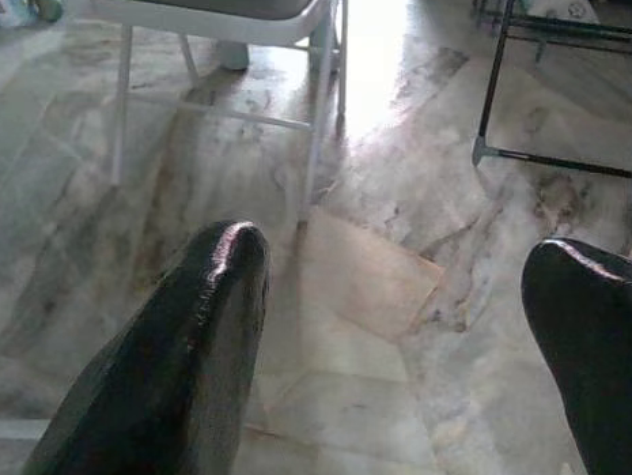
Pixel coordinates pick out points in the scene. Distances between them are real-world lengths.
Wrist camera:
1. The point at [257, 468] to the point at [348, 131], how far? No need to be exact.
789 millimeters
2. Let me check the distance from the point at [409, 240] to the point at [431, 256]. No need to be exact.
55 millimeters
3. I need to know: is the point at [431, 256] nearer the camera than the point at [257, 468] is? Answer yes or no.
no
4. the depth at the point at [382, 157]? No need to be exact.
1239 millimeters
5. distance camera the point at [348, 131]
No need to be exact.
1303 millimeters
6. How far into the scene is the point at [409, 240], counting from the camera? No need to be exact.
1067 millimeters
